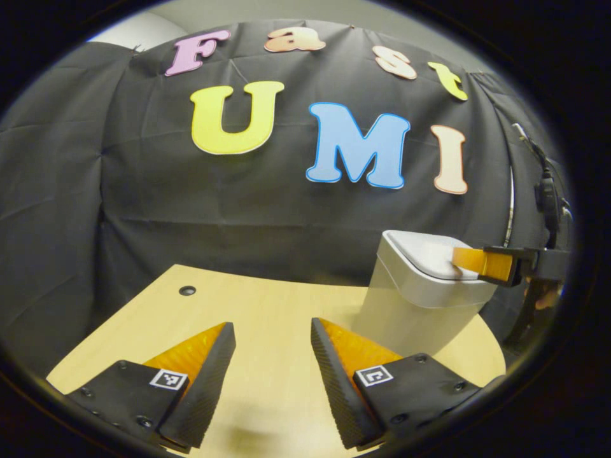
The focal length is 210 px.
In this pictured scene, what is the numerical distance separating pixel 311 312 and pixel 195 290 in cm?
35.1

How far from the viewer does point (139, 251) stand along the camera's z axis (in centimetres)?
68.1

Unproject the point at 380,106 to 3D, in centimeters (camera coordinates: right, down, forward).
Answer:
(31.1, -52.2, 61.0)

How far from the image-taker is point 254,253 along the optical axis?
0.73 meters

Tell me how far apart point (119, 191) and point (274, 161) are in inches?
27.30

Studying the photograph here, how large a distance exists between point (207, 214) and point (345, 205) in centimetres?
49.2

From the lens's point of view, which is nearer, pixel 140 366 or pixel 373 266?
pixel 140 366

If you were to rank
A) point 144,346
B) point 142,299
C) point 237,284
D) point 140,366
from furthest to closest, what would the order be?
point 237,284 → point 142,299 → point 144,346 → point 140,366

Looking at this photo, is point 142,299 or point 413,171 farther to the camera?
point 413,171

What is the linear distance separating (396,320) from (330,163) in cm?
56.8

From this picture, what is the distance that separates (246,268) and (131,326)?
1.604ft

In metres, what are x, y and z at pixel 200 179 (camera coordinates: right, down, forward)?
(-0.364, -0.205, 0.629)

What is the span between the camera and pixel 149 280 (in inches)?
28.64

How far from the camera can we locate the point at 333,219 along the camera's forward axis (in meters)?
0.71

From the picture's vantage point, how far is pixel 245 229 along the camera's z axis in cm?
69.8

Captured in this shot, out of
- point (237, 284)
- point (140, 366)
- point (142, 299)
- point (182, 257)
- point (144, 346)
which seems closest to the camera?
point (140, 366)

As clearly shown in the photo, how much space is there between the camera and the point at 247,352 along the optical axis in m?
0.35

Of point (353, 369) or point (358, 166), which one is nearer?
point (353, 369)

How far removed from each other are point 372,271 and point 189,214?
756mm

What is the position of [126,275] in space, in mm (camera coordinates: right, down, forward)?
(-872, 263, 693)

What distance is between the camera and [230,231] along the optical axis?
0.70 metres

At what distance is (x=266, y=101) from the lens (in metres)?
0.58

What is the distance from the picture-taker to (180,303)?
452mm
